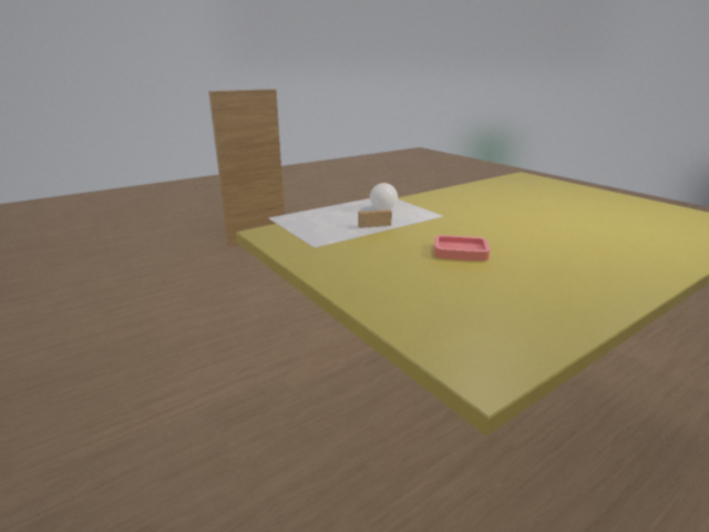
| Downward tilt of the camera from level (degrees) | 25 deg |
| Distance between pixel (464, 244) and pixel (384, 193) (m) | 0.28 meters |
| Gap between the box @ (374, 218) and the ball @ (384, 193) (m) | 0.07 meters |
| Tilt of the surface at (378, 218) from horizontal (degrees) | 90 deg |
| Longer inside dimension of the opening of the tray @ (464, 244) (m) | 0.09 meters |
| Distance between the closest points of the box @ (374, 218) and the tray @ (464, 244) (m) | 0.14 meters |
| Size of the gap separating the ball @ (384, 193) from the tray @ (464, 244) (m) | 0.22 meters |
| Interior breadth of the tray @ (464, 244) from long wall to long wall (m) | 0.07 meters |
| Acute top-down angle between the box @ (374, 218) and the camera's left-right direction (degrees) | 12 deg |
